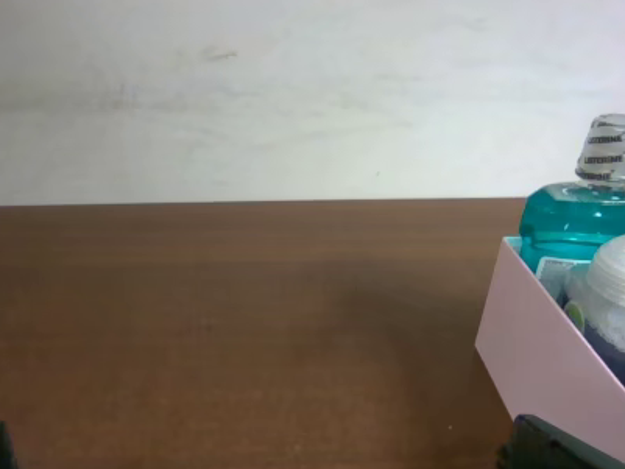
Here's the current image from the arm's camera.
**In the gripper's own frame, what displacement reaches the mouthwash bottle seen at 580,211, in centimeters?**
18.2 cm to the right, then 2.7 cm down, then 20.3 cm forward.

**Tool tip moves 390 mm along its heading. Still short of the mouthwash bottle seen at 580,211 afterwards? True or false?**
False.

